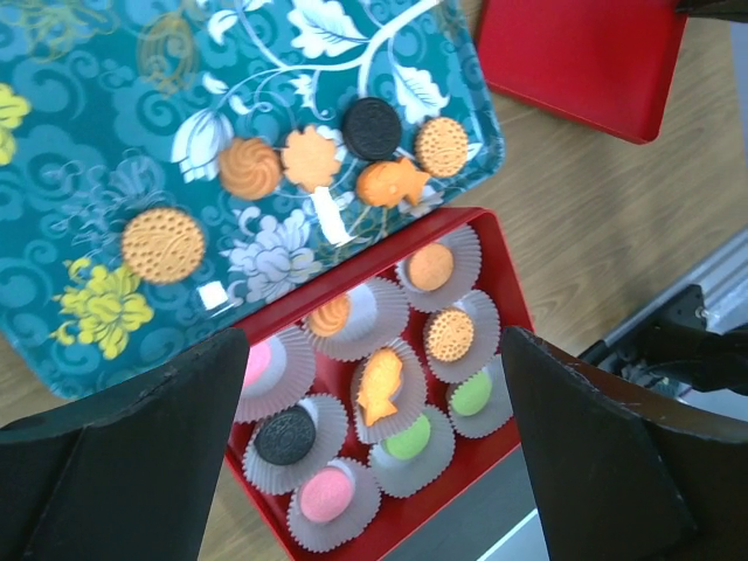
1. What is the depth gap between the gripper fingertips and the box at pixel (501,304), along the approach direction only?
15.4 centimetres
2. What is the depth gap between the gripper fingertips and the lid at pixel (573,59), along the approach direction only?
34.3 centimetres
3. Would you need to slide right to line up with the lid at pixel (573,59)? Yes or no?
Yes
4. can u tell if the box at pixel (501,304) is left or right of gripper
Right
